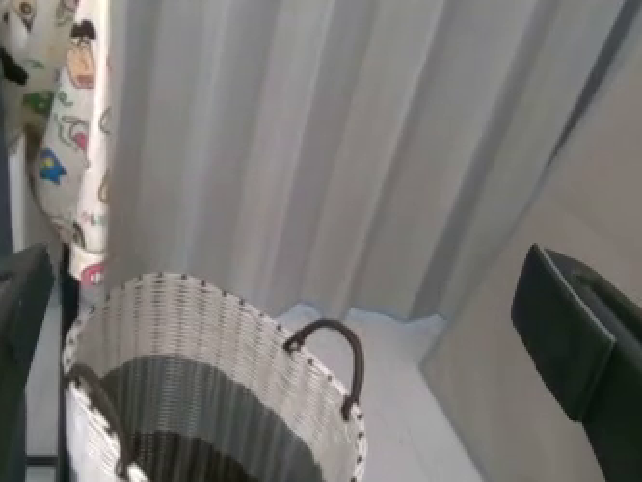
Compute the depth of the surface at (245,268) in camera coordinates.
Roughly 1.61 m
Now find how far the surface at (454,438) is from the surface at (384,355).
Roughly 0.28 m
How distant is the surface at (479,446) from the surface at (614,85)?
Roughly 0.81 m
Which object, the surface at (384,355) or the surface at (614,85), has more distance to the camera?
The surface at (384,355)
